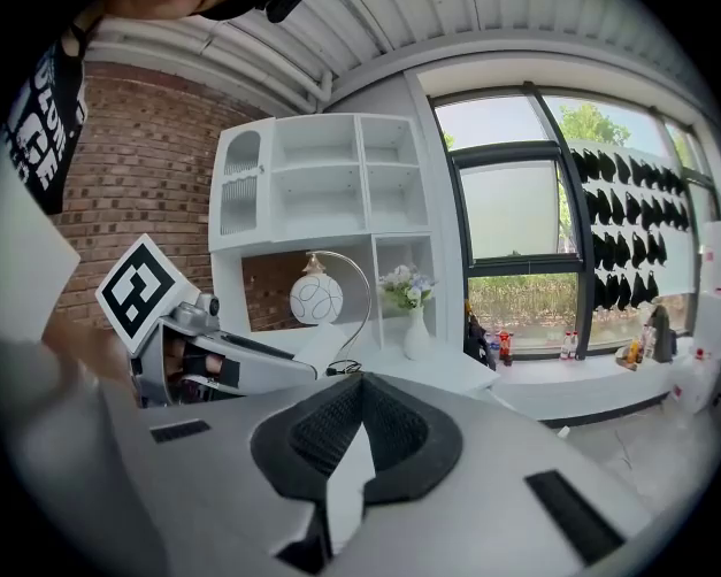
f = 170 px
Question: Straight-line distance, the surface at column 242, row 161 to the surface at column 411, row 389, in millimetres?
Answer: Around 1032 mm

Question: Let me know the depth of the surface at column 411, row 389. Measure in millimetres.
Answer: Around 85 mm

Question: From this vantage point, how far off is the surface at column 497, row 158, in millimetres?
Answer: Around 851 mm

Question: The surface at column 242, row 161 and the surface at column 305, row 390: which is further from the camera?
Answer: The surface at column 242, row 161

